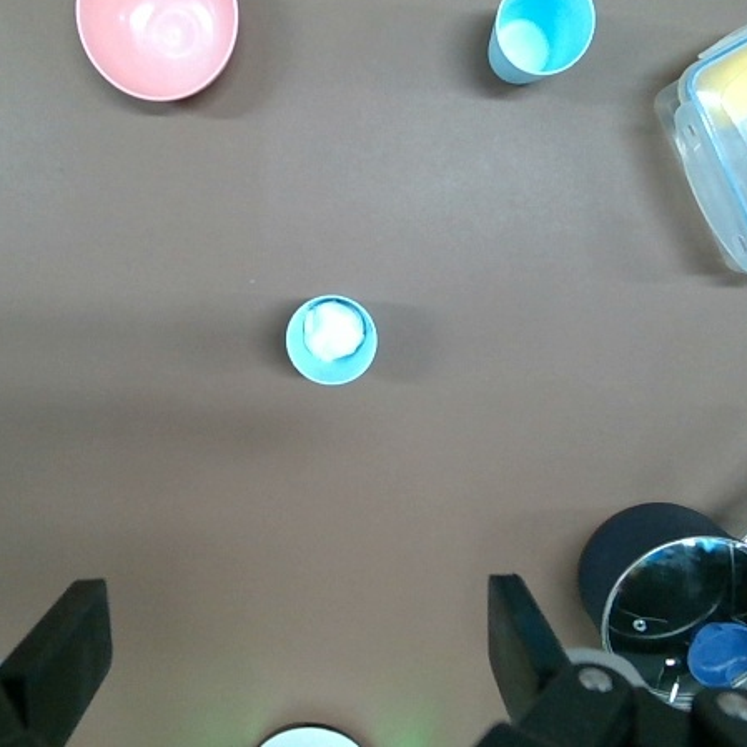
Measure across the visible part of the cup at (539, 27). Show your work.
Actual span: about 8.0 cm
Edges: (495, 17), (589, 40)
Apparent span = sqrt((589 - 495)^2 + (40 - 17)^2) = 97 px
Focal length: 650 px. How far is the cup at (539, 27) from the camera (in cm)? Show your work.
Distance from the camera = focal length * actual span / apparent span = 650 * 8.0 / 97 = 53.6 cm
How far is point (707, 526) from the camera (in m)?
0.617
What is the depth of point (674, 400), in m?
0.628
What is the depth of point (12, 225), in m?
0.612
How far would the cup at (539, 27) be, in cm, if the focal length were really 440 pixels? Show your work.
Distance from the camera = focal length * actual span / apparent span = 440 * 8.0 / 97 = 36.3 cm
